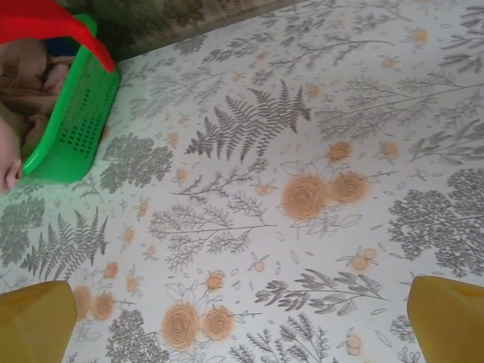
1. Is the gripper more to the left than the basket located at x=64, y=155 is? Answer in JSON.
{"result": false}
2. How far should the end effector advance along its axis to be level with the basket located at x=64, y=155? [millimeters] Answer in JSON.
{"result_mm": 326}
